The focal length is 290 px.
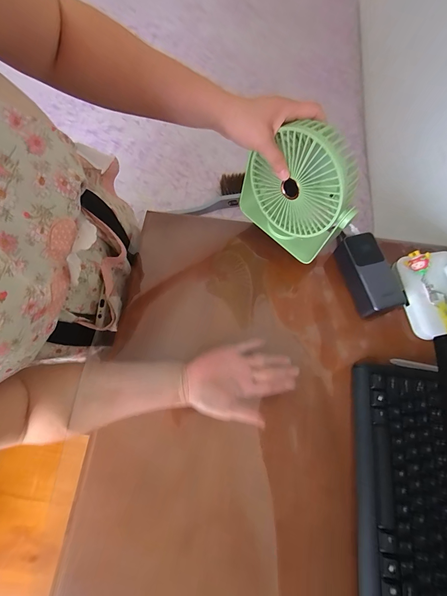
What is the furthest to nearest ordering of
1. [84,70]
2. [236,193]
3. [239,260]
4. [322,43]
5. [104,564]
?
1. [322,43]
2. [236,193]
3. [239,260]
4. [104,564]
5. [84,70]

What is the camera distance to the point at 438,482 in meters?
0.371

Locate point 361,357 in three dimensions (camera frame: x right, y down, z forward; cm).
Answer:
(21.3, 9.2, 44.1)

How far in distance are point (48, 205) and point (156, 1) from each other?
1.777 meters

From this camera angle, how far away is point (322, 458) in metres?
0.403

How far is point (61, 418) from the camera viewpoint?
0.323m

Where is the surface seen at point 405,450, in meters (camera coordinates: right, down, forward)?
(0.243, 0.204, 0.381)

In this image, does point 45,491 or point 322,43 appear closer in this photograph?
point 45,491

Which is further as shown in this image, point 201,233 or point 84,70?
point 201,233

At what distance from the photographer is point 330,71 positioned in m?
1.082

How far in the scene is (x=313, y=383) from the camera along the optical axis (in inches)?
17.31

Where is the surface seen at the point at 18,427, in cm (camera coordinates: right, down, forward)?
(-21.3, 13.5, 29.8)

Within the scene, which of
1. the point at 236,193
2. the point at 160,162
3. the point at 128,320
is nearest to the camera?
the point at 128,320

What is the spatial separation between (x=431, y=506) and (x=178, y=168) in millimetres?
983

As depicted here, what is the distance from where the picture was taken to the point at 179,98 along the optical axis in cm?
33.2

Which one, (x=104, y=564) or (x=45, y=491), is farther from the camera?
(x=45, y=491)

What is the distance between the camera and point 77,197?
27.2 centimetres

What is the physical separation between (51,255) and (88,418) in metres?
0.200

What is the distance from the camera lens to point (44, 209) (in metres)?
0.238

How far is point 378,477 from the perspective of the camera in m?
0.376

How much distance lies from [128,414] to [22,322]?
18.7 centimetres

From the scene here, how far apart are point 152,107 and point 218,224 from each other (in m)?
0.220

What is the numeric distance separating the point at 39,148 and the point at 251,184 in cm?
28.6
